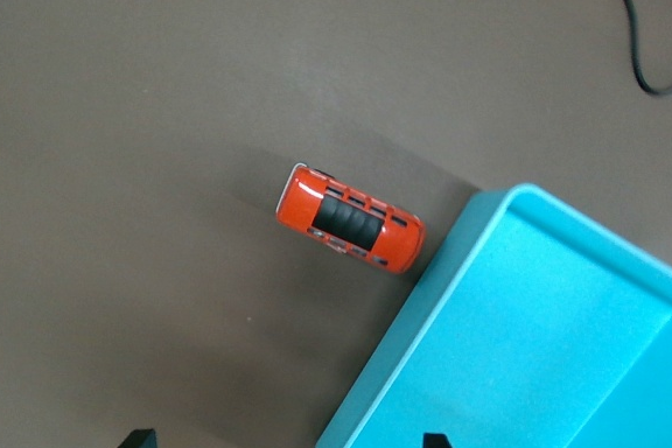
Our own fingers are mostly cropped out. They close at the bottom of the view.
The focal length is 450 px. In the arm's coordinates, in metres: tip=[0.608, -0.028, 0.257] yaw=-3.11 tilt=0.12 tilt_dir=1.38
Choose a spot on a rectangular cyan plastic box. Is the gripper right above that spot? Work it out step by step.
Rectangular cyan plastic box: at (539, 344)
Where the gripper would land: (316, 280)
Offset right in the picture ≈ 0.205 m
Offset up in the picture ≈ -0.061 m
Picture right, in the arm's axes = (cos(yaw), sin(yaw)) = (cos(-3.11), sin(-3.11)) = (-1.000, -0.032)
Picture up, in the arm's axes = (-sin(yaw), cos(yaw)) = (0.032, -1.000)
Move = offset right * picture right + offset up * picture up = 0.205 * (-1.000, -0.032) + (-0.061) * (0.032, -1.000) = (-0.207, 0.054) m
New position = tip + move = (0.608, -0.028) + (-0.207, 0.054) = (0.401, 0.026) m
Length of the move = sqrt((-0.207)^2 + 0.054^2) = 0.214 m
Lined up (within 0.02 m)? 0.214 >= 0.02, so no
